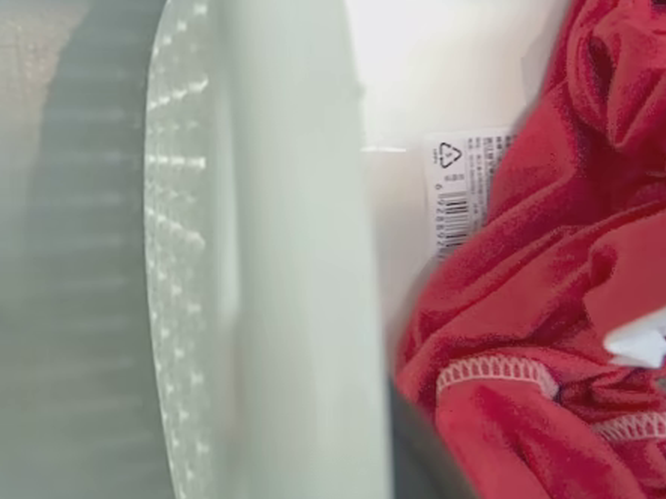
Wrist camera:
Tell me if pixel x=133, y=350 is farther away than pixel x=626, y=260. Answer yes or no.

yes

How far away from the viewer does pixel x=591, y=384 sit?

approx. 21.0 cm

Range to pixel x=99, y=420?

approx. 21.5 cm

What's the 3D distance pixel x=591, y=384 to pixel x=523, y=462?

approx. 2.6 cm

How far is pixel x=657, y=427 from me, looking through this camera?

approx. 20.7 cm

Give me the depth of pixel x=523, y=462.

approx. 20.5 cm

